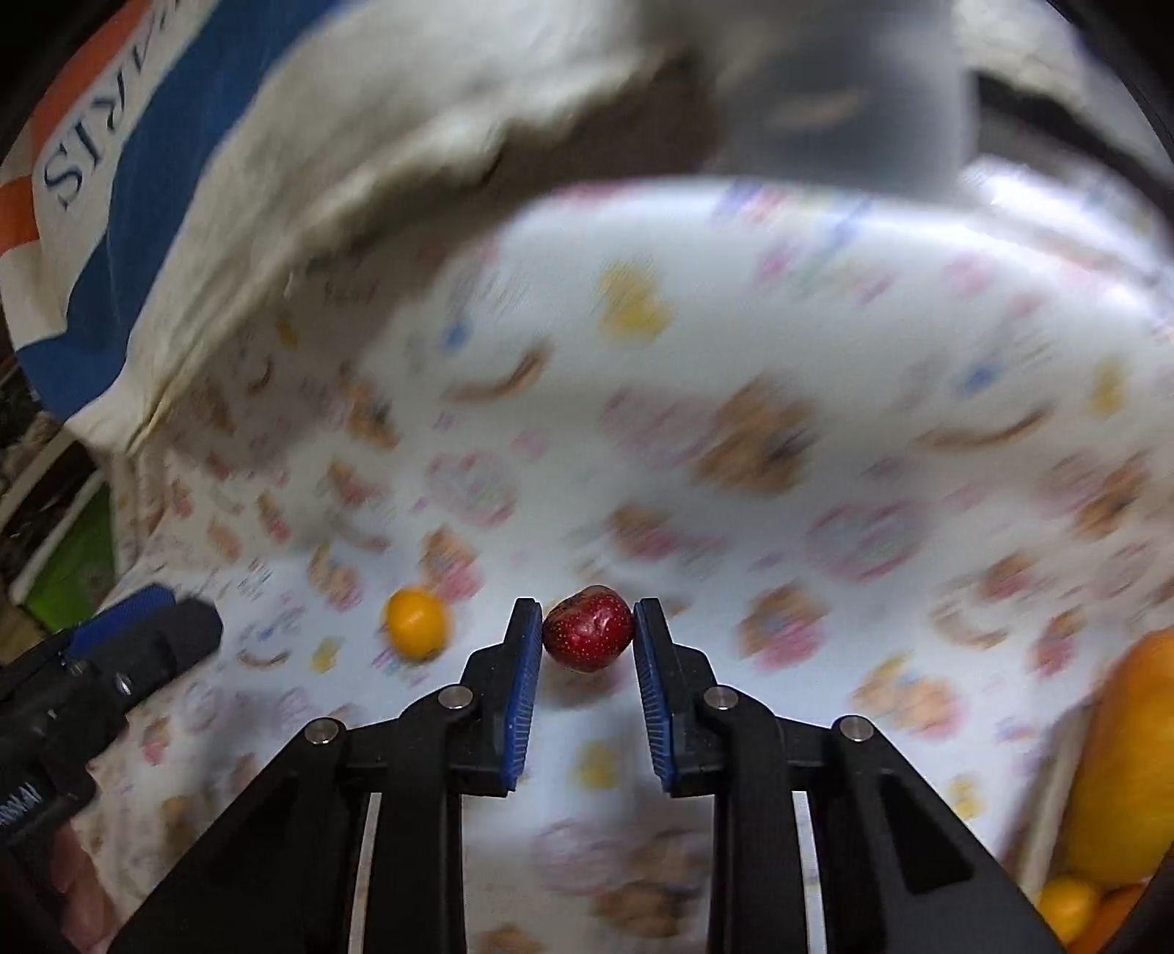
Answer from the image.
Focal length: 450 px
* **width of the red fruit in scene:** 0.024 m.
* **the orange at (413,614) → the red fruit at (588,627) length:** 0.078 m.
